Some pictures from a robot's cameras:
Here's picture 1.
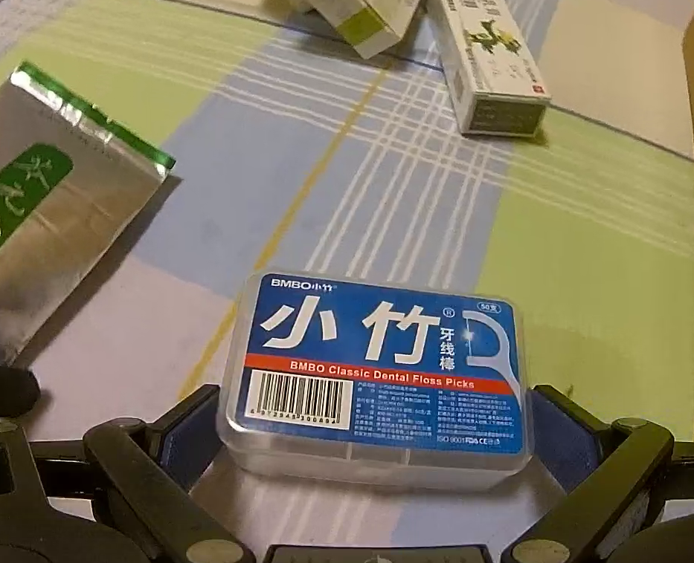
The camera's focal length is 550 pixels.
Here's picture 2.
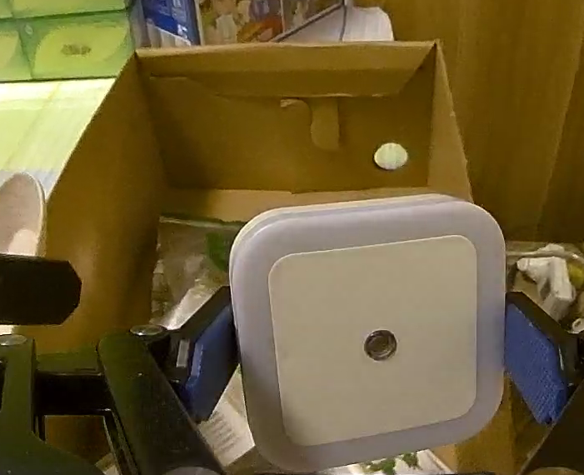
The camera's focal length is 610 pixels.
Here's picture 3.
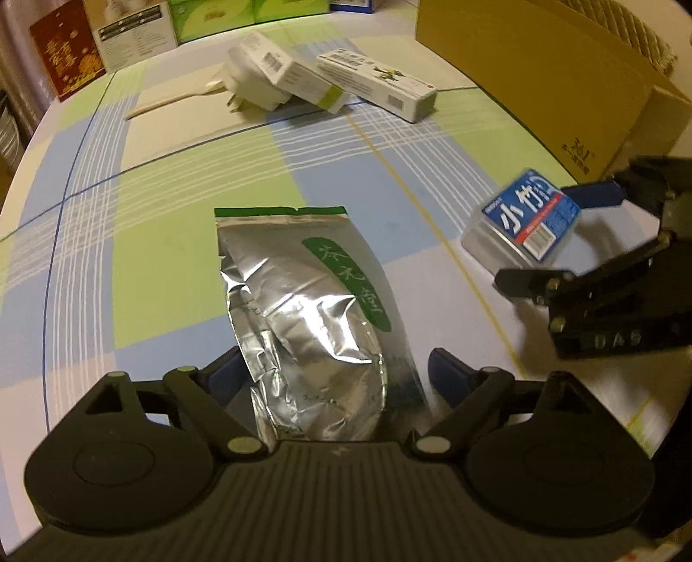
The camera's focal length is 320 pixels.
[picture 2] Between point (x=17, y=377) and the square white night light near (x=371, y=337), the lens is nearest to point (x=17, y=377).
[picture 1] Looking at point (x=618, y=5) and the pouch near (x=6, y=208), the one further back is point (x=618, y=5).
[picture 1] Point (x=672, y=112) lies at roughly 28 cm from the camera.
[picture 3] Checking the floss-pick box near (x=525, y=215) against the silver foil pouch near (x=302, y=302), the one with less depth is the silver foil pouch.
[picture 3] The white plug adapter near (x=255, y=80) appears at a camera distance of 22 cm.
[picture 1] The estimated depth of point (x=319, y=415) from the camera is 12 cm.
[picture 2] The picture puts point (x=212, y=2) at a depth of 55 cm.
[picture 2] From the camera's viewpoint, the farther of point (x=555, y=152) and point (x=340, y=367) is point (x=555, y=152).
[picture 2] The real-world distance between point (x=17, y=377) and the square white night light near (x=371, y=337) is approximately 7 cm.
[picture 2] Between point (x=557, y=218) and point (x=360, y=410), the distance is 92 cm.
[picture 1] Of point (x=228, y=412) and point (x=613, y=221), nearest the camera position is point (x=228, y=412).
